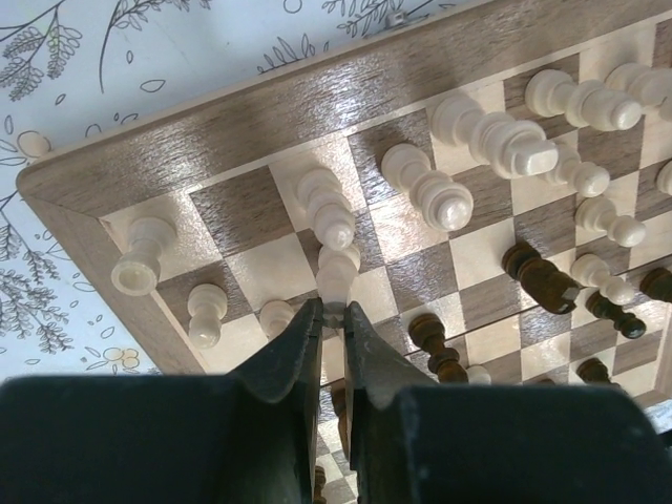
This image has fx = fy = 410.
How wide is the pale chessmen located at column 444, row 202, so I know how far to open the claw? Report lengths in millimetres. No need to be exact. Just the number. 13
